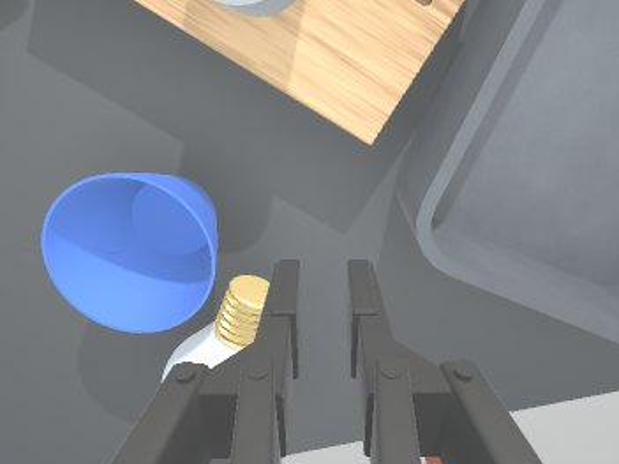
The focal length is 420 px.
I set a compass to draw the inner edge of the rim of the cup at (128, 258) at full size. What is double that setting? ~6.8 cm
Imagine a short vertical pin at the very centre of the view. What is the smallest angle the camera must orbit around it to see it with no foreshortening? ~67 degrees
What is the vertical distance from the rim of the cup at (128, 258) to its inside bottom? ~4.8 cm
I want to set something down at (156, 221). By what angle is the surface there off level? ~0 degrees
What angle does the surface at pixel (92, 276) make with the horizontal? ~76 degrees
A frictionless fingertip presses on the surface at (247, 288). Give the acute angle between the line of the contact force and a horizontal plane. ~0 degrees
